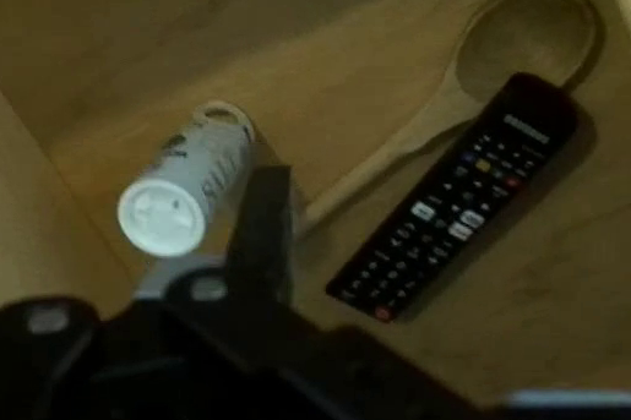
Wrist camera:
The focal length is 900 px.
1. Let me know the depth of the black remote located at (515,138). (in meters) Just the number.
0.445
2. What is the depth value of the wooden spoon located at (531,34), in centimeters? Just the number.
44.4
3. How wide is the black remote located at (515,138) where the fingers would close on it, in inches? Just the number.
1.7
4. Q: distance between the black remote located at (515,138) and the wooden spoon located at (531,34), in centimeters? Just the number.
5.2
